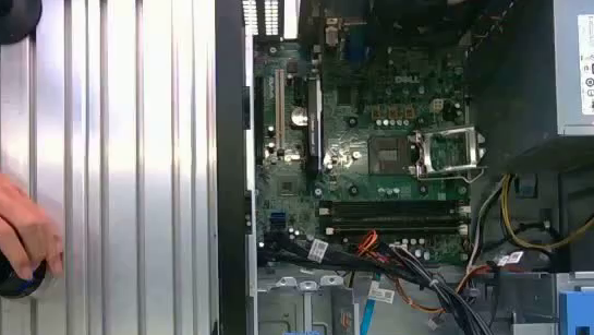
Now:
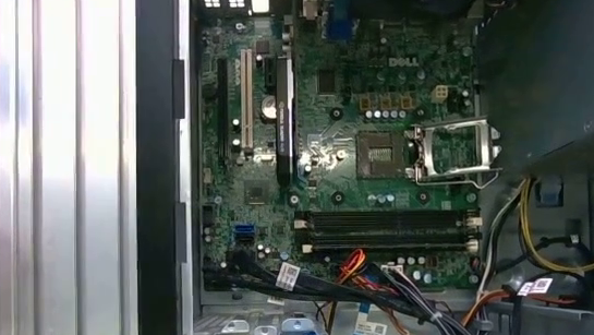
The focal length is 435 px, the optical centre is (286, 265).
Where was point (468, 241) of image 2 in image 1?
[459, 225]
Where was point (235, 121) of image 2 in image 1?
[270, 128]
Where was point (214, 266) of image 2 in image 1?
hidden
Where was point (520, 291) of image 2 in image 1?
[499, 263]
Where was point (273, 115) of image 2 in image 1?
[300, 123]
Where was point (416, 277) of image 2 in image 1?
[418, 255]
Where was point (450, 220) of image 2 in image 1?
[445, 209]
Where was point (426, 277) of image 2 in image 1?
[426, 255]
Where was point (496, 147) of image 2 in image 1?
[482, 149]
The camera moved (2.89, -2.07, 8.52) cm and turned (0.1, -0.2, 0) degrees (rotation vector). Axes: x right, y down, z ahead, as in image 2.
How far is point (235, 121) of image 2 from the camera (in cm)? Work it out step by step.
Same point in image 1: (270, 128)
Lens distortion: small
Corrected for the turn = (270, 128) rotated by (-0.1, 0.2, 0) degrees = (272, 129)
Disparity in x = 272 - 235 = 37 px
Pixels from centre = 272 - 286 = -14 px
Depth = (focal length · move right - pixels from centre · move ahead) / disparity = (435 · 2.89 - (-14) · 8.52) / 37 = (1257.15 - (-119.28)) / 37 = 1376.43 / 37 = 37.2 cm
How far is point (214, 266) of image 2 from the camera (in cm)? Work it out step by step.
Same point in image 1: hidden, so can't triangulate
Depth ≈ 36.6 cm
